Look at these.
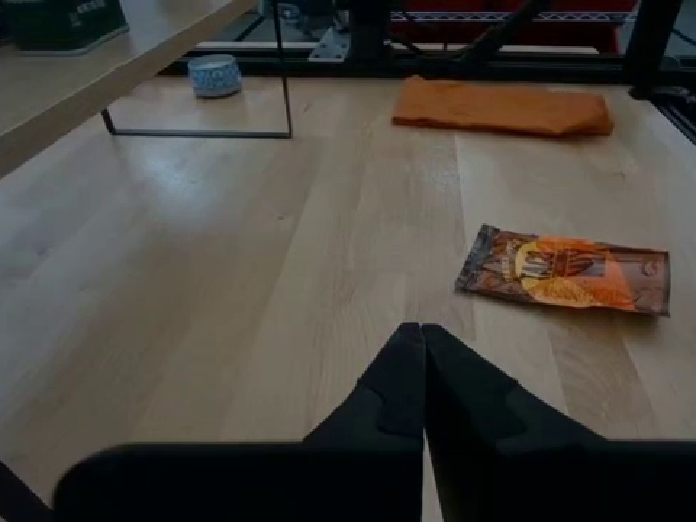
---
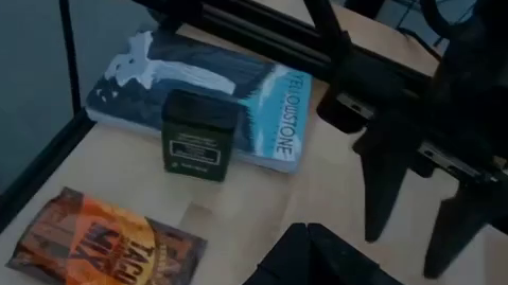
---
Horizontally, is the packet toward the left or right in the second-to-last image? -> right
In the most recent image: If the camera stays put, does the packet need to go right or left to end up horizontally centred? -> right
